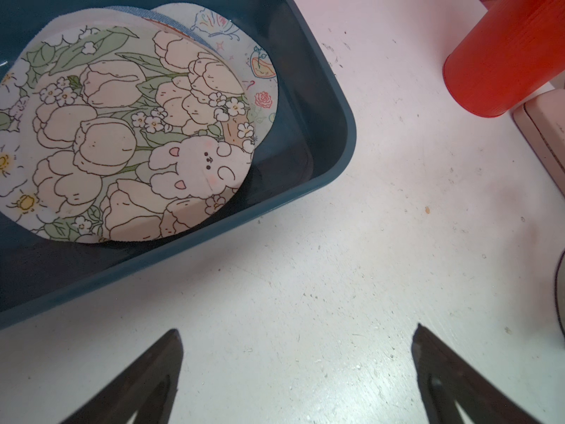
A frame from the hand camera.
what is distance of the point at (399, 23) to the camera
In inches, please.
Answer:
12.8in
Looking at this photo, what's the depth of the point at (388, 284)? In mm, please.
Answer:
227mm
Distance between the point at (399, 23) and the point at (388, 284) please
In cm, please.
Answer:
33.9cm
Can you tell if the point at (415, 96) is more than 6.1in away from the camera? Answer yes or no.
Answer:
yes
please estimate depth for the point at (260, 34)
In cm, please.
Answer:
26.9cm
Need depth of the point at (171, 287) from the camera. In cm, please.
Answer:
20.6cm
